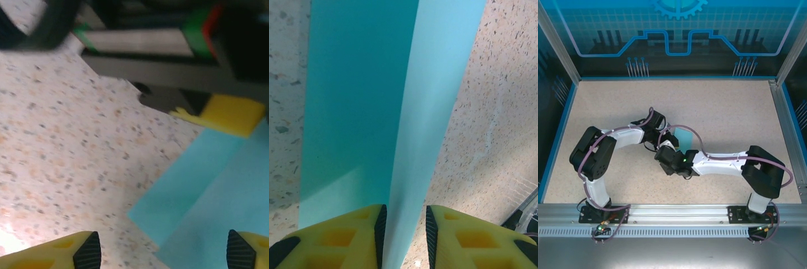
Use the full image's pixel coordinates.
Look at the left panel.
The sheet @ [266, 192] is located 0.077 metres from the end effector's fingertips.
